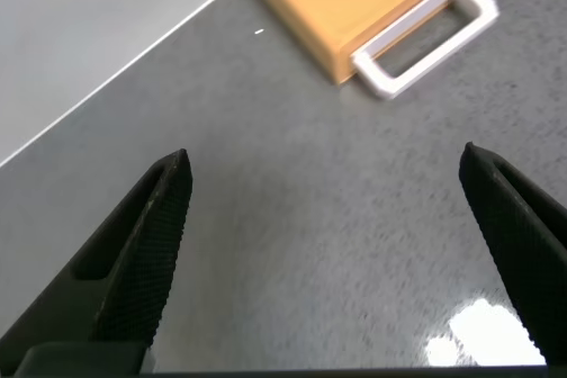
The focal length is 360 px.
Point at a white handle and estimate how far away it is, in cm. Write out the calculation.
Location: (479, 2)
Endpoints: (407, 11), (444, 60)
Span in pixels = sqrt((444 - 407)^2 + (60 - 11)^2) = 61 px
Actual span ≈ 6.2 cm
Distance = focal length * actual span / span in pixels = 360 * 6.2 / 61 = 36.6 cm
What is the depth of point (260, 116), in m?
0.43
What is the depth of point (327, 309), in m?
0.37
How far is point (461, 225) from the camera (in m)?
0.37
